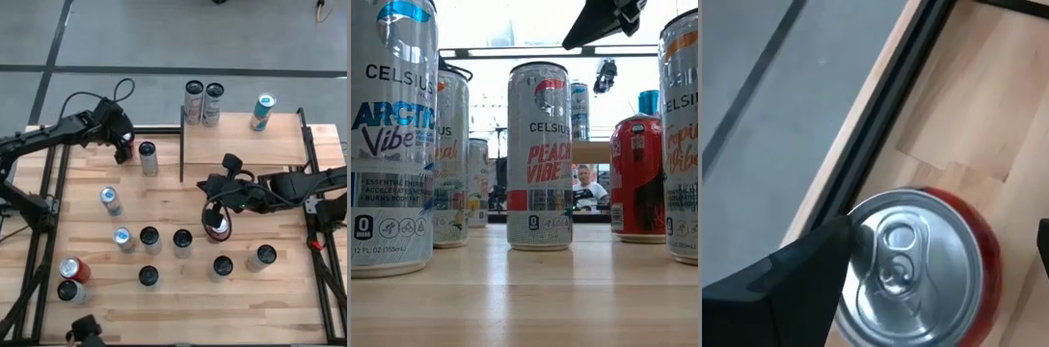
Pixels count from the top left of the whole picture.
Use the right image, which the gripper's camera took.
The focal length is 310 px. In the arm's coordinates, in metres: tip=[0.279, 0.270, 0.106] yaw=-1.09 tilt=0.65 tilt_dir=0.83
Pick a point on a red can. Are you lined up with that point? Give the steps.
Red can: at (920, 265)
Spot straight below the gripper: (946, 231)
Offset right in the picture ≈ -0.007 m
Offset up in the picture ≈ -0.011 m
Picture right, in the arm's axes = (cos(yaw), sin(yaw)) = (cos(-1.09), sin(-1.09)) = (0.462, -0.887)
Picture up, in the arm's axes = (-sin(yaw), cos(yaw)) = (0.887, 0.462)
Move = offset right × picture right + offset up × picture up = -0.007 × (0.462, -0.887) + (-0.011) × (0.887, 0.462) = (-0.013, 0.001) m
New position = tip + move = (0.279, 0.270) + (-0.013, 0.001) = (0.266, 0.271) m
Length of the move = √((-0.013)² + 0.001²) = 0.013 m
Lined up (within 0.02 m)? 0.013 < 0.02, so yes
